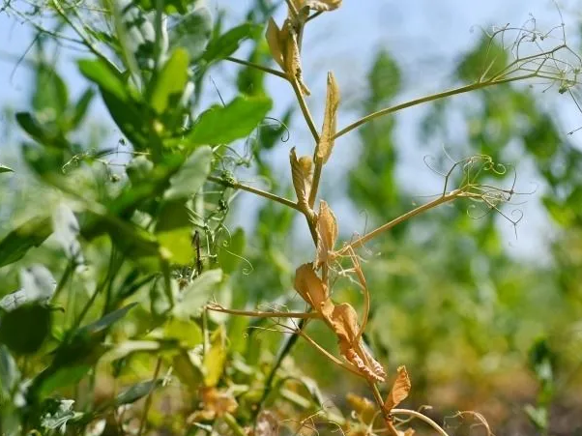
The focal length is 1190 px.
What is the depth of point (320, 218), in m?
0.41
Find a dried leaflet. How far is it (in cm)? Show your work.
Position in the image: (329, 122)
Endpoints: (322, 164), (331, 72)
Apparent span = √((331 - 322)² + (164 - 72)²) = 92 px
Physical span ≈ 3.2 cm
Depth = focal length × physical span / apparent span = 1190 × 3.2 / 92 = 41.4 cm
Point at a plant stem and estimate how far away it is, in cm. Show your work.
Position in the image: (429, 99)
Endpoints: (334, 135), (534, 73)
Apparent span = √((534 - 334)² + (135 - 73)²) = 209 px
Physical span ≈ 7.2 cm
Depth = focal length × physical span / apparent span = 1190 × 7.2 / 209 = 41.0 cm
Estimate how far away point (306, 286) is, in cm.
41.3
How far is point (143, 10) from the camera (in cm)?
44.5
